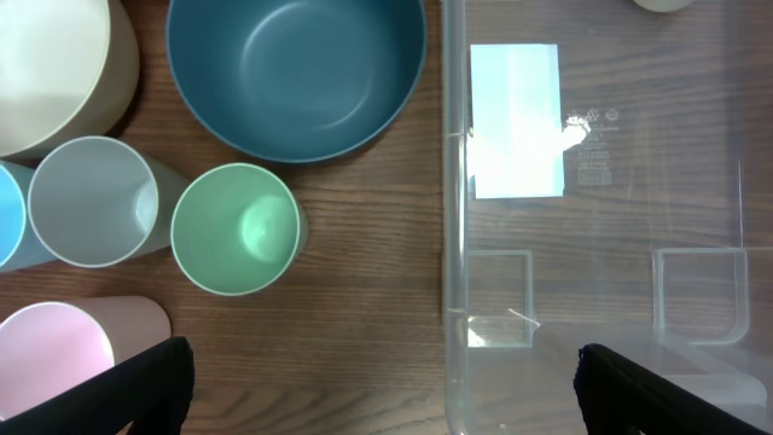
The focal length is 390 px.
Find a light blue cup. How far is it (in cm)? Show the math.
Pixel: (25, 253)
Endpoints: (27, 168), (27, 266)
Apparent size = 266 - 168 = 98 px
Physical size: about 6.1 cm
Depth = focal length * physical size / apparent size = 390 * 6.1 / 98 = 24.3 cm
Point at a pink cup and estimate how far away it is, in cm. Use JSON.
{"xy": [65, 338], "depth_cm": 27.2}
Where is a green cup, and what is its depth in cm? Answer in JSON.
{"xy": [239, 227], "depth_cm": 30.5}
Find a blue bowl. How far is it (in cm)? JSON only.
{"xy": [296, 70], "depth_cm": 31.4}
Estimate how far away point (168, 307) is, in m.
0.310
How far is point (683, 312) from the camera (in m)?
0.313
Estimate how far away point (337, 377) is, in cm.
31.1
